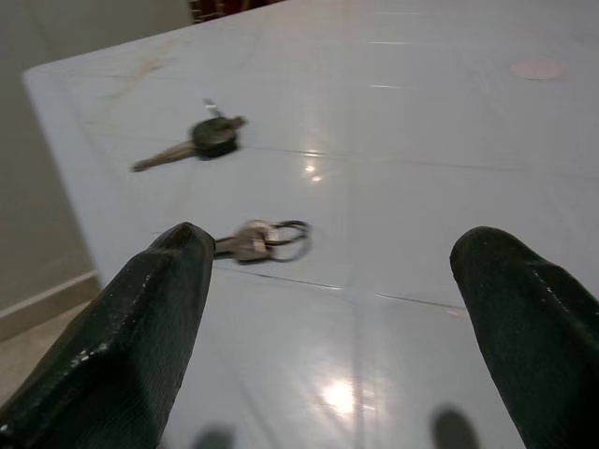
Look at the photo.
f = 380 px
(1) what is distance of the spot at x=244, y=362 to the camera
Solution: 154 mm
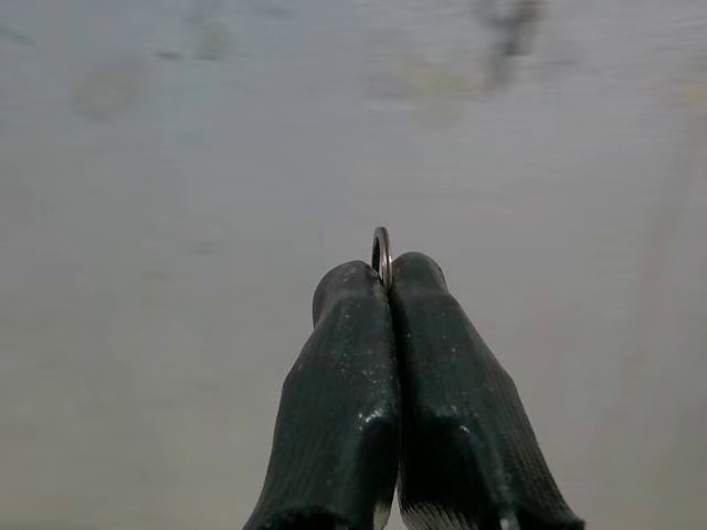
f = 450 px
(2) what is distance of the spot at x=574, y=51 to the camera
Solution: 361 mm
